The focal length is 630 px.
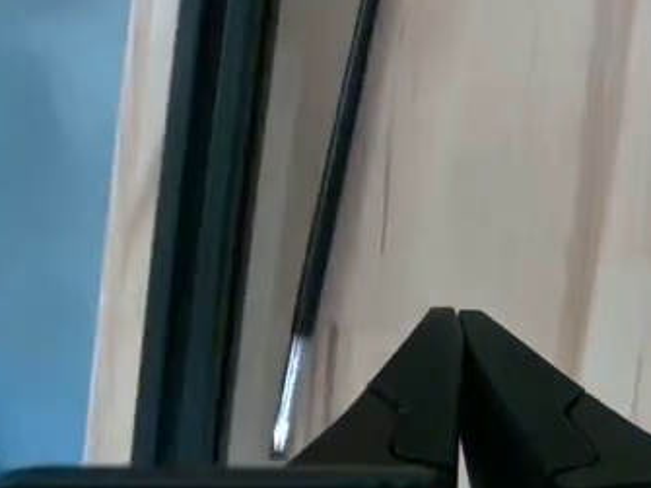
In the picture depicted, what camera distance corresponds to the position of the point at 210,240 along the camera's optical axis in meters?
0.164

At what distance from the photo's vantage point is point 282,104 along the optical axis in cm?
17.3

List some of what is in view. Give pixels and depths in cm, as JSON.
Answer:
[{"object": "black rail", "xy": [208, 177], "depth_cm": 16.1}, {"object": "thin dark-handled brush", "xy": [335, 195], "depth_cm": 17.1}]

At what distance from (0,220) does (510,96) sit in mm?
1159

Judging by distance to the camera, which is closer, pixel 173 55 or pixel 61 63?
pixel 173 55

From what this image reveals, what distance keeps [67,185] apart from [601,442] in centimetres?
115.4

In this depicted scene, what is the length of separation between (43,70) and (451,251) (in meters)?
1.109

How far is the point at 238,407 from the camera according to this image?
0.181 metres

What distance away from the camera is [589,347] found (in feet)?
0.513

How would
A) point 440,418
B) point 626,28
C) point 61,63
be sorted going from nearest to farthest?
point 440,418 → point 626,28 → point 61,63

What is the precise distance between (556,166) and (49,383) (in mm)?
1154

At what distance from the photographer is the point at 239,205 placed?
0.170 meters

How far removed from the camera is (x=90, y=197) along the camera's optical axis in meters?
1.104

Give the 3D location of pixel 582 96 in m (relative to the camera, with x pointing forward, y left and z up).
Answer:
(0.154, -0.066, 0.038)

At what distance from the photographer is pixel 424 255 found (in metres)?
0.166

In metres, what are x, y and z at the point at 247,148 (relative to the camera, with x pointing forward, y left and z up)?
(0.169, 0.020, 0.025)

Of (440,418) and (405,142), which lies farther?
(405,142)

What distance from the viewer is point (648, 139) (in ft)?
0.493
